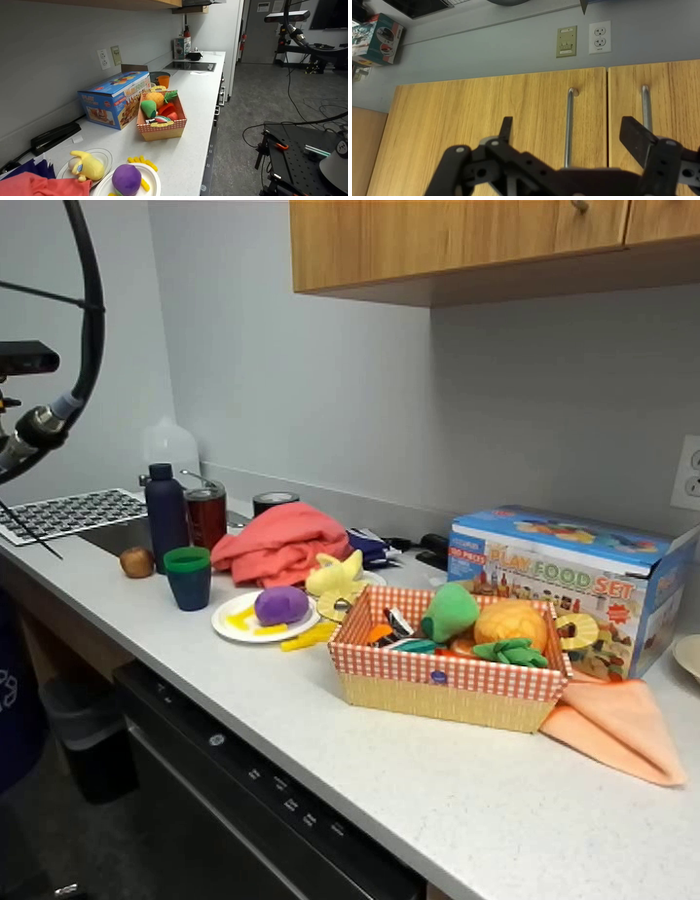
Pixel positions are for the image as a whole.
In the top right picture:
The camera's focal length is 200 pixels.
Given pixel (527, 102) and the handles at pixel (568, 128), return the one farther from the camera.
Pixel (527, 102) is more distant.
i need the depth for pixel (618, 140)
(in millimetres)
236 mm, roughly.
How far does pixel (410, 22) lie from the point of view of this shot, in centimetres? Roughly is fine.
Maybe 111 cm.
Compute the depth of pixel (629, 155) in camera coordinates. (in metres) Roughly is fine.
About 0.23 m from the camera.
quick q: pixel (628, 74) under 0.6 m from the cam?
Yes
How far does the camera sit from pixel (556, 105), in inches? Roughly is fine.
That's 11 in.
